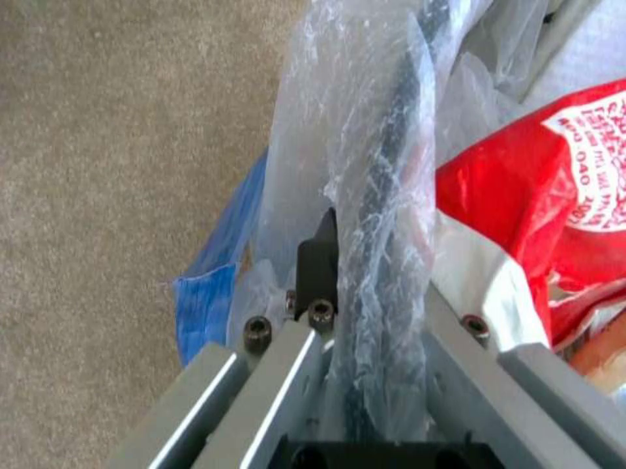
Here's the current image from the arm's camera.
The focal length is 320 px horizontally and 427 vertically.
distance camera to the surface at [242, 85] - 39.0 centimeters
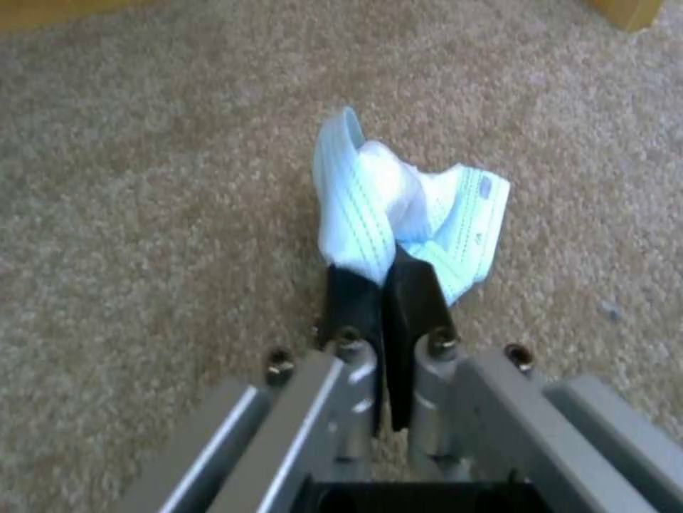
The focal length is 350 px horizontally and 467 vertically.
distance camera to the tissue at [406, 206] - 13.2 centimeters
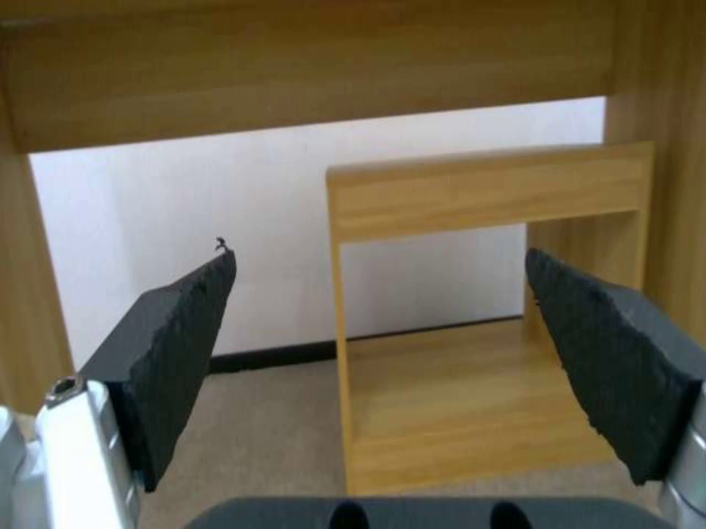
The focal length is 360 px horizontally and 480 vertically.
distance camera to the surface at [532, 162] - 61.8 centimeters
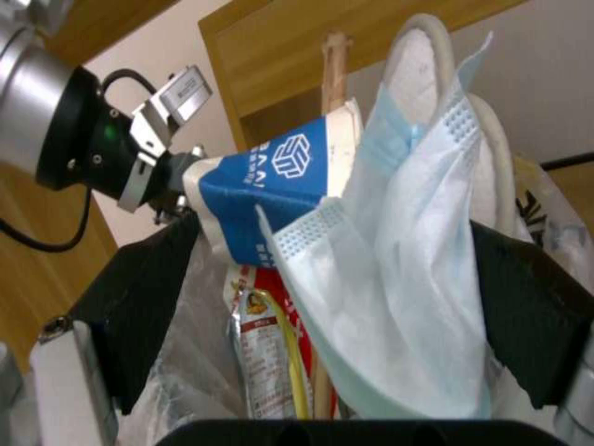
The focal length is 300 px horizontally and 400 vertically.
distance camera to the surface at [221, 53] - 34.8 centimeters
